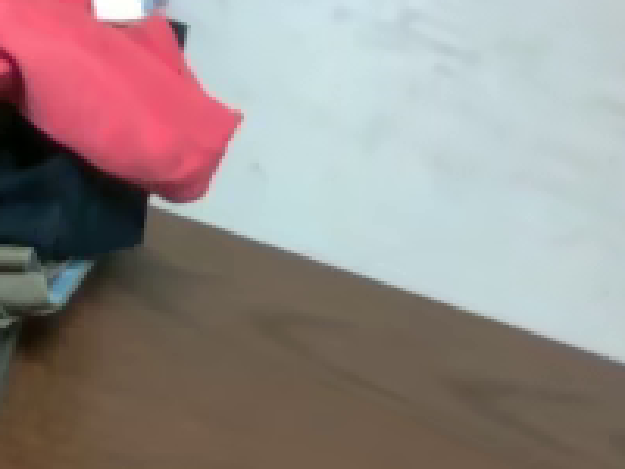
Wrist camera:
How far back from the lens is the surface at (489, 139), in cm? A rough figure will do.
61 centimeters

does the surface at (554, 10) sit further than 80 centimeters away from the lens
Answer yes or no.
No

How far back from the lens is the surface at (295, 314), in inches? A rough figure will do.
22 inches

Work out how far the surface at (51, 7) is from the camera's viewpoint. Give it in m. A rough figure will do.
0.40 meters

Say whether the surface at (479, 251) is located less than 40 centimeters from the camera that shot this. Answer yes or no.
No

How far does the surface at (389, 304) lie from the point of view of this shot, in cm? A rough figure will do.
61 centimeters

